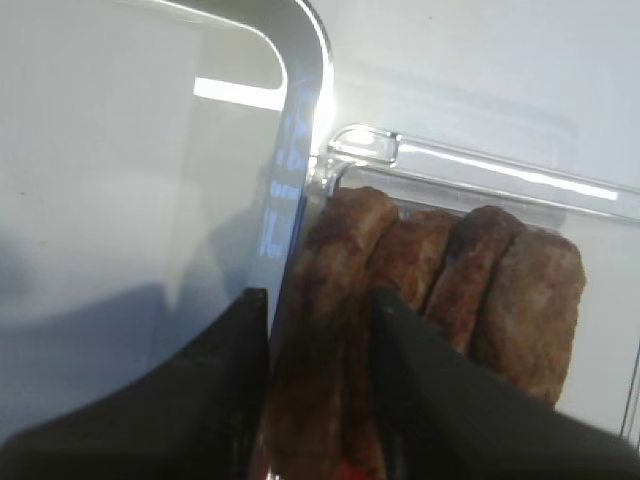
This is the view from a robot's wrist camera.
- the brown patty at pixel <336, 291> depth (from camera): 11.5 centimeters
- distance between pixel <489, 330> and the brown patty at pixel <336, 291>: 5.5 centimeters
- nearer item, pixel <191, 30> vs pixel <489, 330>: pixel <489, 330>
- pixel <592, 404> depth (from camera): 23.8 centimeters
